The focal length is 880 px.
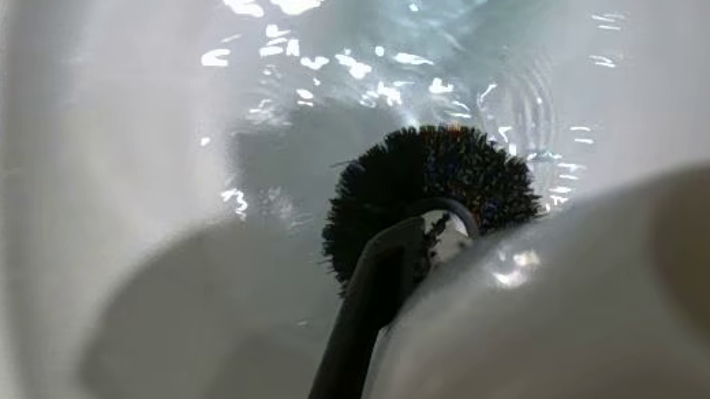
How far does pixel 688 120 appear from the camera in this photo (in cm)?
32.5

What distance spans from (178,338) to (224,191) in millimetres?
62

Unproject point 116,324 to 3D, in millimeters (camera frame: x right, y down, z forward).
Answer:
(-89, 48, 332)

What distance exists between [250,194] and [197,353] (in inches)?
2.69

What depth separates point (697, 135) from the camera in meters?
0.322

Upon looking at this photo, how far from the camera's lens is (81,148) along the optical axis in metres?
0.330

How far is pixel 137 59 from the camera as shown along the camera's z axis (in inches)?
13.53

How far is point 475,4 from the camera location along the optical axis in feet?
1.245

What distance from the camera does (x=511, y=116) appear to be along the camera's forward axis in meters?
0.373

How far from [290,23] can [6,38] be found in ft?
0.381

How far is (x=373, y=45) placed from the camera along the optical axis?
1.249 feet

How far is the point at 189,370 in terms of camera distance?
1.133 feet

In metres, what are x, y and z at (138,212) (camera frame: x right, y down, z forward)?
(-0.082, 0.006, 0.344)

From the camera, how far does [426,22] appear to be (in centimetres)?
38.1

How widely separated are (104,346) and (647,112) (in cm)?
22.3

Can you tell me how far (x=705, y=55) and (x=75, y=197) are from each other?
23.4 centimetres

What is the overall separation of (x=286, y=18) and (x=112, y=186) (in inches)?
3.94

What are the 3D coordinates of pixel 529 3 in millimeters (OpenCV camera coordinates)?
(72, -80, 372)
